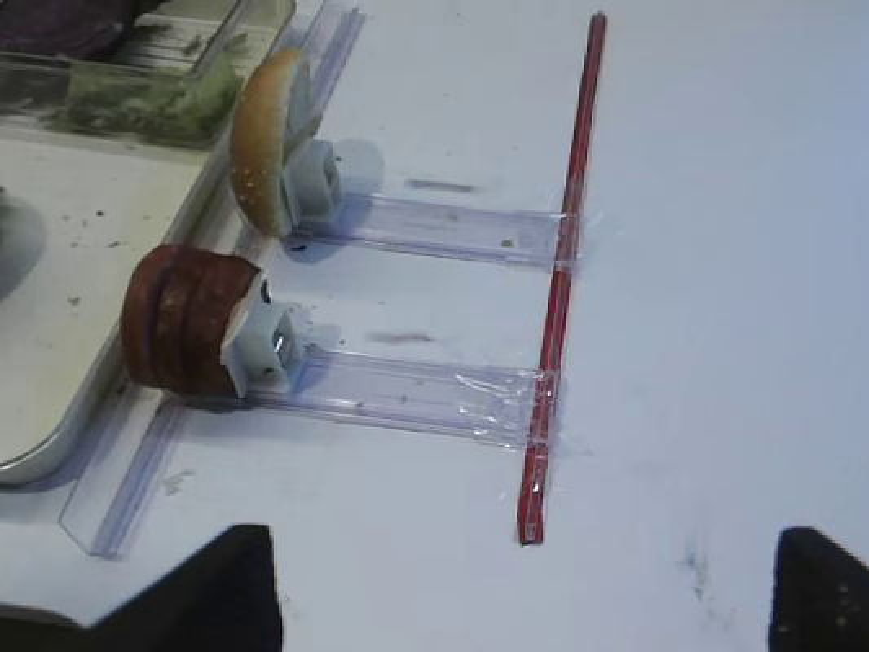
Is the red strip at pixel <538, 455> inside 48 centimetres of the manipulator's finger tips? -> Yes
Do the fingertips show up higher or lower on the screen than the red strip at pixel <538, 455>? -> Lower
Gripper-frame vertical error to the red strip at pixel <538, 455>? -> 9.5 centimetres down
